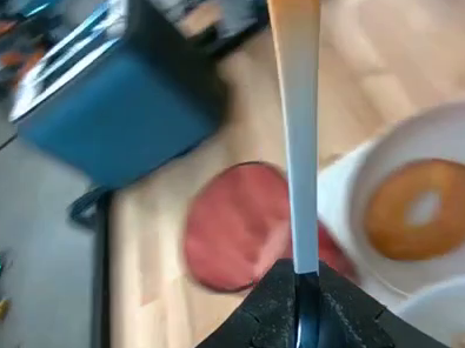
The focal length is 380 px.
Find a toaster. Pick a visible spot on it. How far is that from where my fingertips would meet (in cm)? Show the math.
Where the fingertips would meet: at (301, 276), depth: about 11.0 cm
Toaster: at (111, 106), depth: about 46.5 cm
Forward = object depth - fingertip depth = 46.5 - 11.0 = 35.5 cm
Right of the fingertips: about -19.9 cm
Down from the fingertips: about -14.6 cm
Straight-line distance = sqrt(forward^2 + right^2 + down^2) = sqrt(35.5^2 + (-19.9)^2 + (-14.6)^2) = 43.2 cm
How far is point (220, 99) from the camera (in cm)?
53.7
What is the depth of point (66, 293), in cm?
215.6
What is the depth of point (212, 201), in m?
0.274
